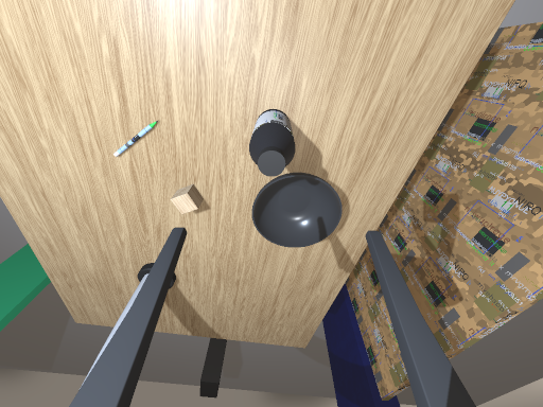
depth of pixel column 1, row 1 = 0.275 m.
est. distance the pen at column 135, row 139 to pixel column 1, row 1 = 0.207 m.
the block at column 187, row 199 camera depth = 0.392 m.
